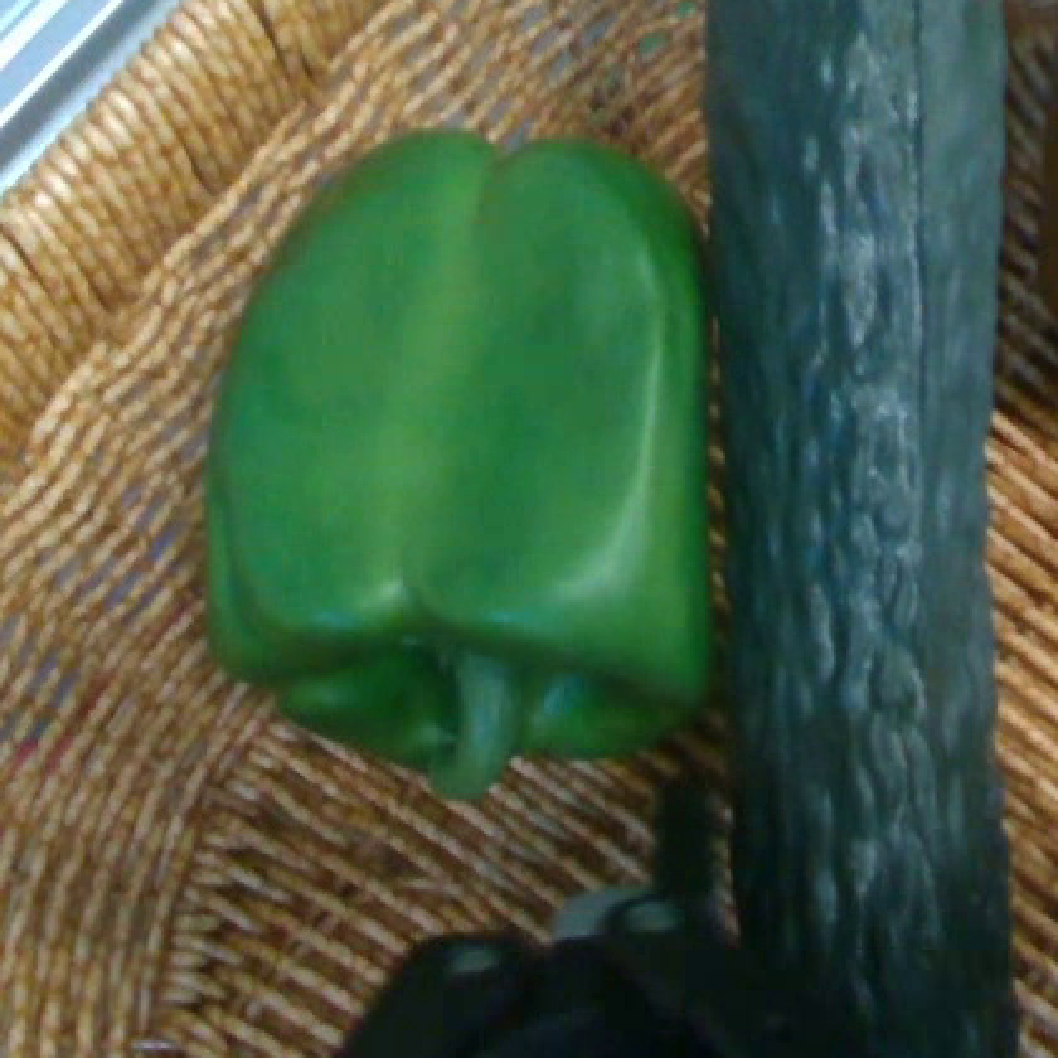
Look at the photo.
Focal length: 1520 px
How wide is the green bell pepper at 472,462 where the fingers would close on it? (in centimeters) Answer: ~6.2 centimeters
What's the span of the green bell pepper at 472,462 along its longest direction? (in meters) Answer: ~0.091 meters
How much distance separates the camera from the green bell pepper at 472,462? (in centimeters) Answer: ~18.7 centimeters
